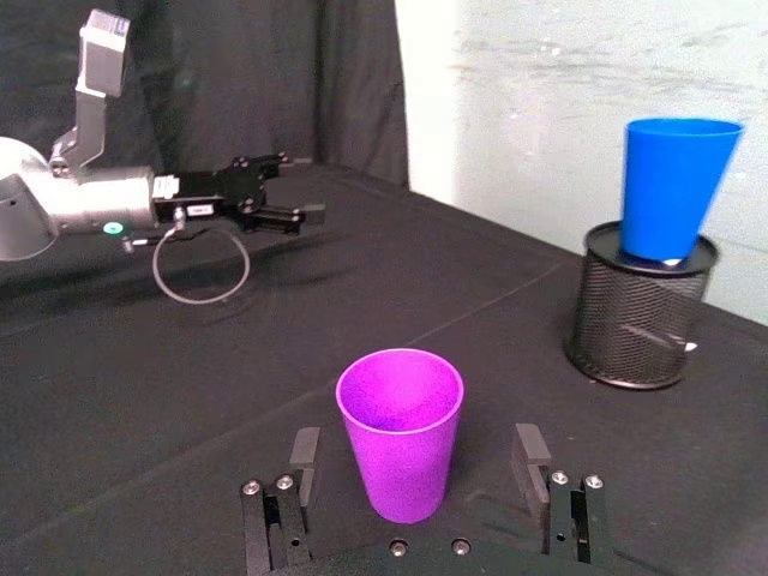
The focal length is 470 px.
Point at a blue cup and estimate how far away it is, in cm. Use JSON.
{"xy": [676, 161], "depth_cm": 27.3}
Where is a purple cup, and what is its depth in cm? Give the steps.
Position in the image: (401, 395)
Edges: (399, 349), (399, 522)
Apparent size = 522 - 349 = 173 px
Actual size: about 9.5 cm
Distance from the camera = focal length * actual size / apparent size = 470 * 9.5 / 173 = 25.8 cm
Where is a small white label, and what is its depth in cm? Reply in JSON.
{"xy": [204, 209], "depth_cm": 42.6}
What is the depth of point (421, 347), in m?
0.401
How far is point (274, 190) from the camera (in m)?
0.810
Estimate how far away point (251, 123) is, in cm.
85.6
